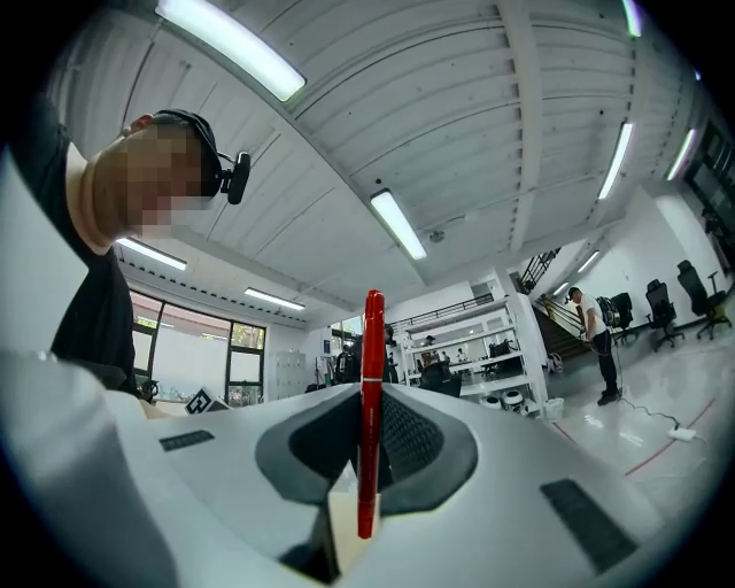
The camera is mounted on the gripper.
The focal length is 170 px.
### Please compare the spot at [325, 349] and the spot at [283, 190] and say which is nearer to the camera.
The spot at [283, 190]

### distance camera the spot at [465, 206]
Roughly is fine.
Approx. 6 ft

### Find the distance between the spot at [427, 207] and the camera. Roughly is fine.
Approx. 6 ft

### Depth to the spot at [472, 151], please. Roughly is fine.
Approx. 4 ft

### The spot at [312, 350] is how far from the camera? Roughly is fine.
Approx. 17 ft

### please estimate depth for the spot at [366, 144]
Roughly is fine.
Approx. 4 ft

